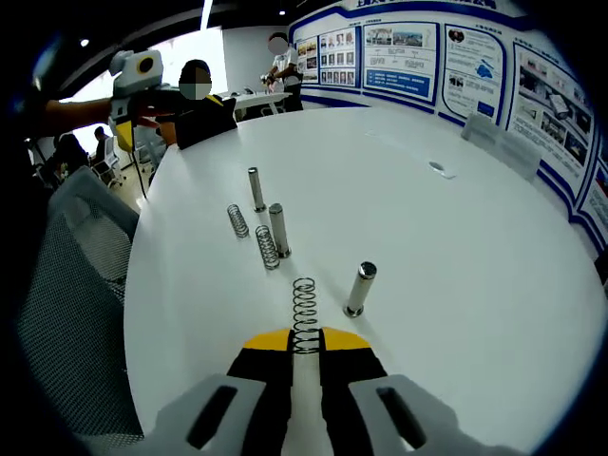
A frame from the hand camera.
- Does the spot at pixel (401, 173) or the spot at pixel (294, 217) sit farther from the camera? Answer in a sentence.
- Of the spot at pixel (401, 173) and the spot at pixel (294, 217), the one sitting further away is the spot at pixel (401, 173).
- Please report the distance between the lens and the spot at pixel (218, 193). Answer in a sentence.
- From where the picture was taken, the spot at pixel (218, 193) is about 29.8 centimeters away.
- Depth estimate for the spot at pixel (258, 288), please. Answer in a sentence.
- Seen from the camera, the spot at pixel (258, 288) lies at a depth of 17.6 centimeters.
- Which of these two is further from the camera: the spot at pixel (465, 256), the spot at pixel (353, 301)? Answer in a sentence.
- Out of the spot at pixel (465, 256) and the spot at pixel (353, 301), the one further from the camera is the spot at pixel (465, 256).
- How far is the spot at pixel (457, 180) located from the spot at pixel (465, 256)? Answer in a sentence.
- distance from the spot at pixel (457, 180) to the spot at pixel (465, 256) is roughly 23.0 centimeters
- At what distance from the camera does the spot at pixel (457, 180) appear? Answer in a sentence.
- From the lens, the spot at pixel (457, 180) is about 32.6 centimeters away.
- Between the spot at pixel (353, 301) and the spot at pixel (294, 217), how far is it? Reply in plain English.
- Straight-line distance, the spot at pixel (294, 217) to the spot at pixel (353, 301): 13.7 centimeters.
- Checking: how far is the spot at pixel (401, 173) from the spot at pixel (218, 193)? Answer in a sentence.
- Measured point to point, the spot at pixel (401, 173) and the spot at pixel (218, 193) are 32.4 centimeters apart.
